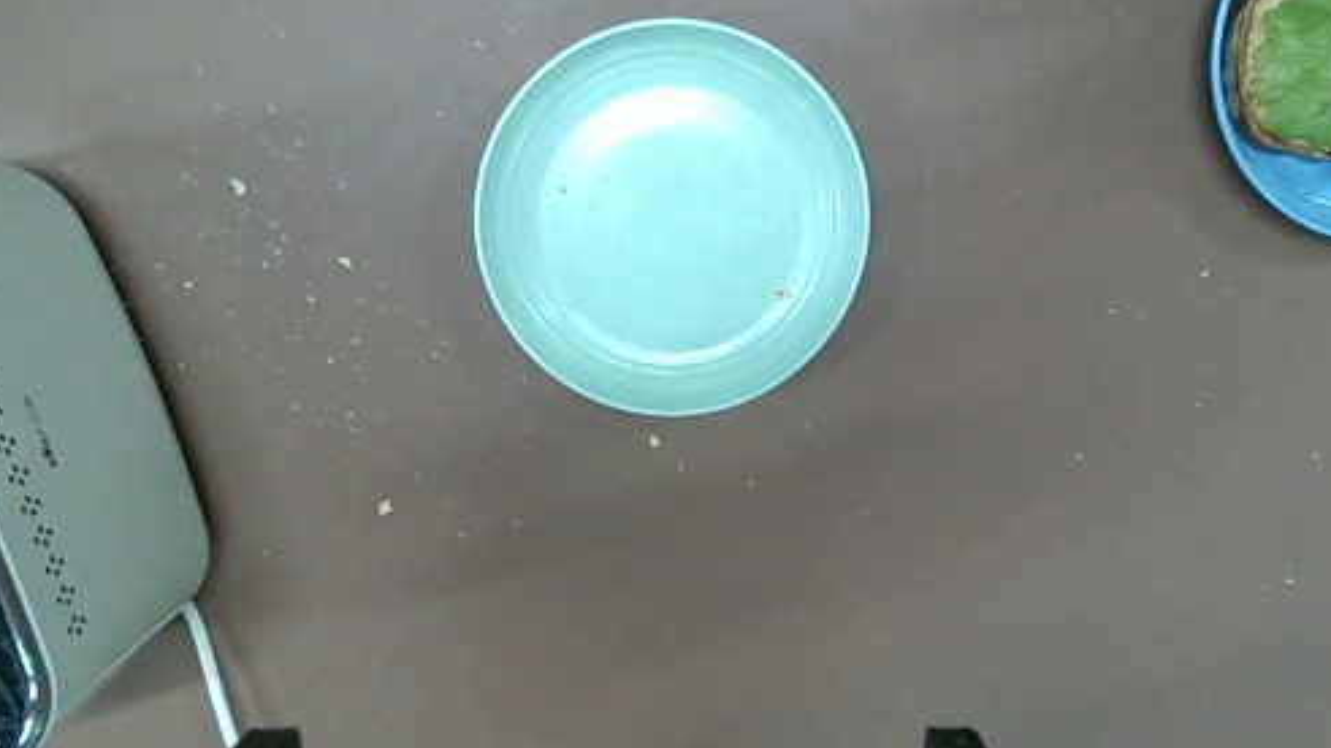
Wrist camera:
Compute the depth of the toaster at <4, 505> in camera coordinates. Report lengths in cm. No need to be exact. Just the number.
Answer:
40
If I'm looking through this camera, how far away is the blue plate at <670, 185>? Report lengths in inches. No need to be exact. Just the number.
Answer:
21
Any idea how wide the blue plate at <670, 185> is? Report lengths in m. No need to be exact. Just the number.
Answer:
0.20
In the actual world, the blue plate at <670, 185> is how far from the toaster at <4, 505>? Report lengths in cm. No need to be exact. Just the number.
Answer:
32
